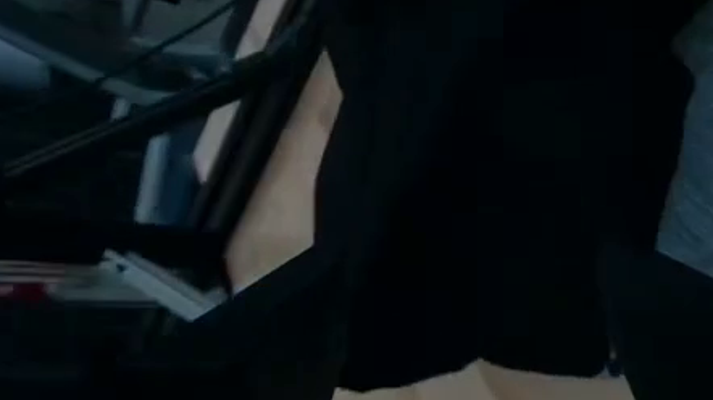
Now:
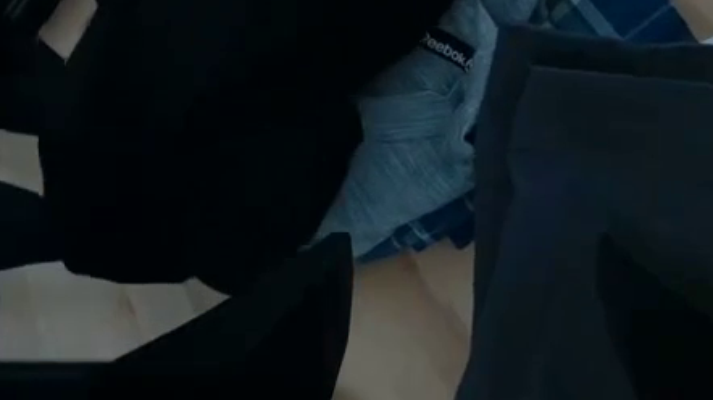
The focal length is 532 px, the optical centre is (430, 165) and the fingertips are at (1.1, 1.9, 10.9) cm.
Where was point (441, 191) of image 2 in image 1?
out of view
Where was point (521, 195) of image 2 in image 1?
out of view
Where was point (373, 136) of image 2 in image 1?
[703, 119]
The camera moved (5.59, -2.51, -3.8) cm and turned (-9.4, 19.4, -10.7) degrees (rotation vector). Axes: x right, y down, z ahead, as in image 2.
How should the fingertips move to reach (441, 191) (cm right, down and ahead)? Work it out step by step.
Same point in image 1: out of view, so can't triangulate
Estimated depth ≈ 21.3 cm
Right of the camera = (x - centre x) × depth / focal length = (441 - 430) × 21.3 / 532 = 0.4 cm
Down from the camera = (y - centre y) × depth / focal length = (191 - 165) × 21.3 / 532 = 1.0 cm
Offset = (right, down, depth) - fingertips = (0.4, 1.0, 21.3) - (1.1, 1.9, 10.9) = (-0.7, -0.9, 10.4) cm
Between the fingers? no
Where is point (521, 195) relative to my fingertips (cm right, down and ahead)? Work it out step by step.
Same point in image 1: out of view, so can't triangulate
Estimated depth ≈ 16.2 cm
Right of the camera = (x - centre x) × depth / focal length = (521 - 430) × 16.2 / 532 = 2.8 cm
Down from the camera = (y - centre y) × depth / focal length = (195 - 165) × 16.2 / 532 = 0.9 cm
Offset = (right, down, depth) - fingertips = (2.8, 0.9, 16.2) - (1.1, 1.9, 10.9) = (1.7, -1.0, 5.3) cm
Between the fingers? no
